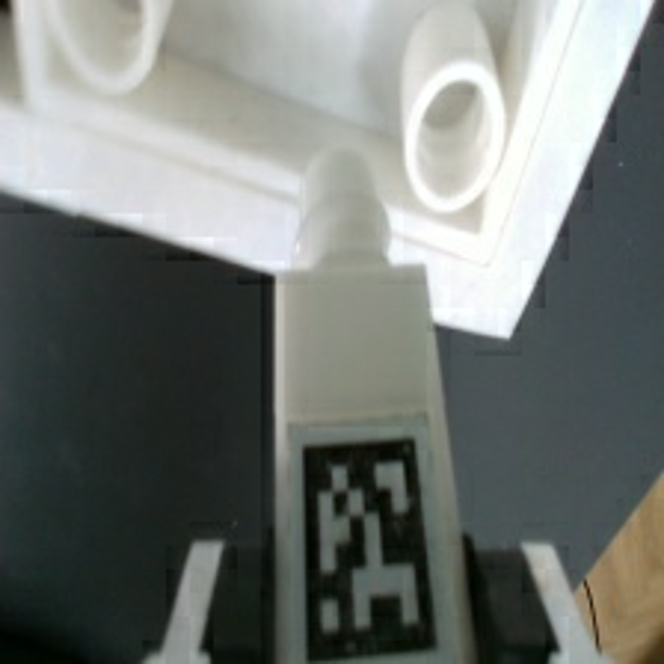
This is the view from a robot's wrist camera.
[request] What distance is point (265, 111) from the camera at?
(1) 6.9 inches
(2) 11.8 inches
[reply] (1) 6.9 inches
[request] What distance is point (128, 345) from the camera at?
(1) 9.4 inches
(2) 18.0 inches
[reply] (1) 9.4 inches
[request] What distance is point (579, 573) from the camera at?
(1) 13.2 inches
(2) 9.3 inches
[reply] (1) 13.2 inches
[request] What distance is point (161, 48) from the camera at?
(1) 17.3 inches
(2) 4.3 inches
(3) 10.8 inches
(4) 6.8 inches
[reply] (4) 6.8 inches
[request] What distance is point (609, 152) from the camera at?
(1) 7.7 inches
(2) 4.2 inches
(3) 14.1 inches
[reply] (1) 7.7 inches
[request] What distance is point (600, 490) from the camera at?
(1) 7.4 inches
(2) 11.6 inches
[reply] (2) 11.6 inches
